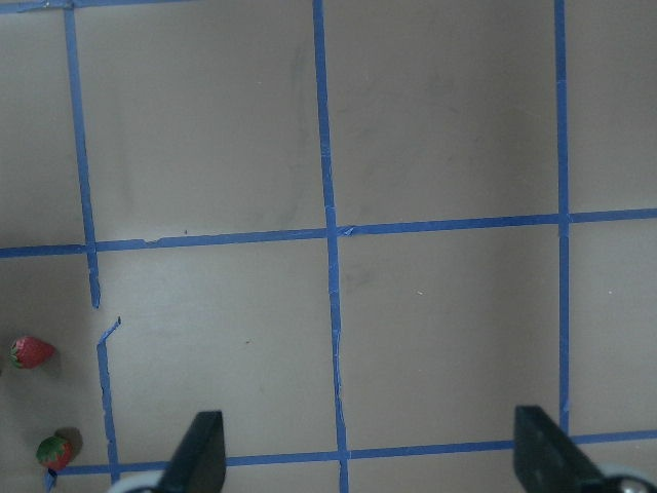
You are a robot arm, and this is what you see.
**Question:** left or right to line up w/ the strawberry located at (31,351)?
**Answer:** Left

**Question:** Still short of the strawberry located at (31,351) after the jaws advance 10 centimetres straight ahead?
**Answer:** Yes

